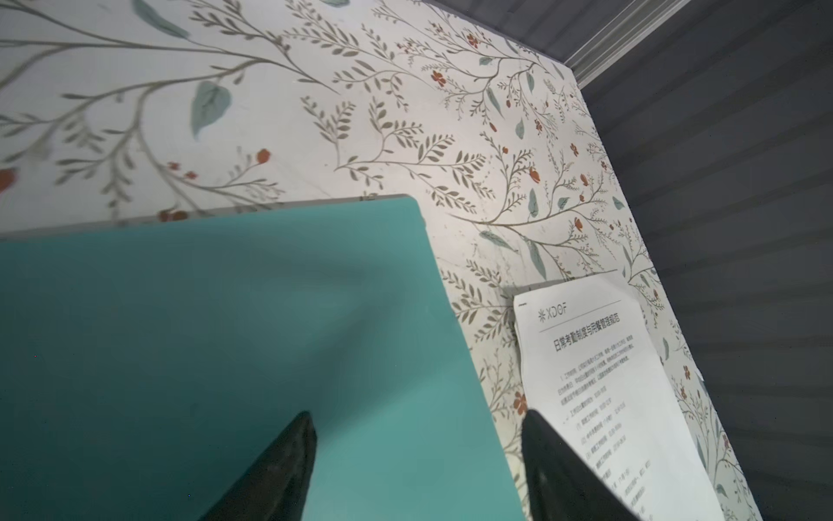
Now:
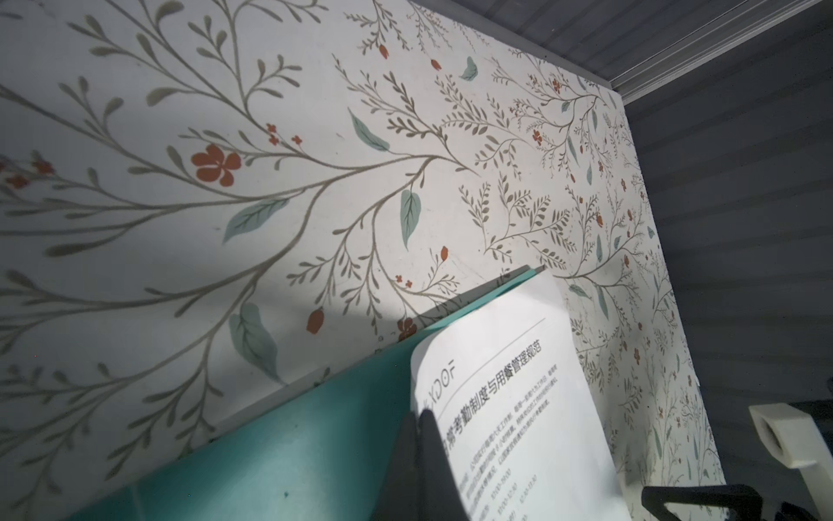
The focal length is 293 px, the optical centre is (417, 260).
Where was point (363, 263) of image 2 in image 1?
[112, 138]
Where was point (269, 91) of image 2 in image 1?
out of view
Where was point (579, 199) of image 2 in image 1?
[503, 149]
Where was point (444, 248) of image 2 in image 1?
[264, 150]
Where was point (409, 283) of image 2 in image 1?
[192, 174]
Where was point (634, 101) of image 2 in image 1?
[593, 81]
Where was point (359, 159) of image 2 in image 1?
[132, 36]
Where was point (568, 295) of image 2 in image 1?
[477, 240]
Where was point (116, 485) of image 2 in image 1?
out of view
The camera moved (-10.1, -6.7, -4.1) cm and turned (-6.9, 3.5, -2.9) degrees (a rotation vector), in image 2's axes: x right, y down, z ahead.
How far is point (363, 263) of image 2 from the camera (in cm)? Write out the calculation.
Same point in image 1: (112, 138)
Lens distortion: small
With the camera's turn undone = (112, 138) rotated by (6.9, -3.5, 2.9) degrees = (58, 65)
Shift in x = 58 − 363 = -305 px
Pixels from centre = 58 − 417 = -359 px
Depth = (focal length × move right − pixels from centre × move ahead) ÷ shift = (293 × (-10.1) − (-359) × (-4.1)) ÷ (-305) = (-2959.3 − 1471.9) ÷ (-305) = -4431.2 ÷ (-305) = 14.5 cm
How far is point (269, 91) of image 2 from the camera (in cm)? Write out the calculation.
Same point in image 1: out of view, so can't triangulate
Depth ≈ 13.0 cm
